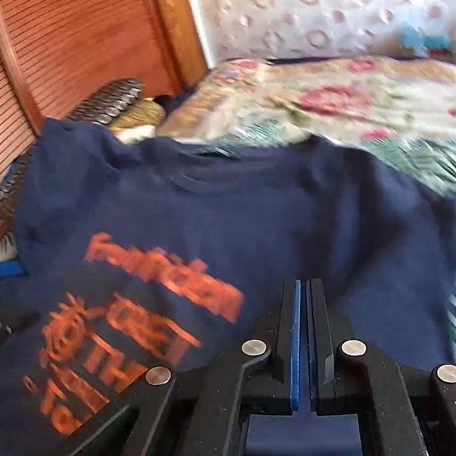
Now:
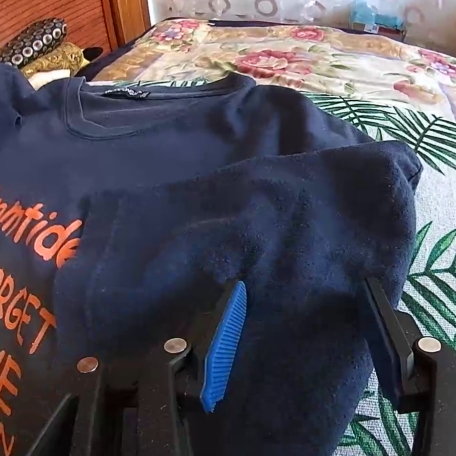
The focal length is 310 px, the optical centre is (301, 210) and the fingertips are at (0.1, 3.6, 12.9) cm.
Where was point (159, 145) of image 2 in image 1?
[259, 198]
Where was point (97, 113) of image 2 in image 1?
[195, 170]
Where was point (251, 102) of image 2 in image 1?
[332, 163]
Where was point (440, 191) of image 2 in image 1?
out of view
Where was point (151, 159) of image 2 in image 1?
[255, 209]
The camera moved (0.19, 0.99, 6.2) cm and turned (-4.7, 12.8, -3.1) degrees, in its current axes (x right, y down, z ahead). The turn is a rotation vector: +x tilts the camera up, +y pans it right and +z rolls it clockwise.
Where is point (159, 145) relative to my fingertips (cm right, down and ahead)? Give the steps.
Same point in image 1: (259, 198)
Lens distortion: too large to triangulate
Estimated depth ≈ 19.2 cm
Right of the camera ≈ -9.6 cm
Down from the camera ≈ -4.4 cm
From the fingertips = (right, down, depth) - fingertips = (-9.6, -4.4, 19.2) - (0.1, 3.6, 12.9) = (-9.7, -8.0, 6.3) cm
Between the fingers? no
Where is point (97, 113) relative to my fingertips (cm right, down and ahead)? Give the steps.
Same point in image 1: (195, 170)
Lens distortion: too large to triangulate
Estimated depth ≈ 22.1 cm
Right of the camera ≈ -18.1 cm
Down from the camera ≈ -8.6 cm
From the fingertips = (right, down, depth) - fingertips = (-18.1, -8.6, 22.1) - (0.1, 3.6, 12.9) = (-18.2, -12.2, 9.2) cm
Between the fingers? no
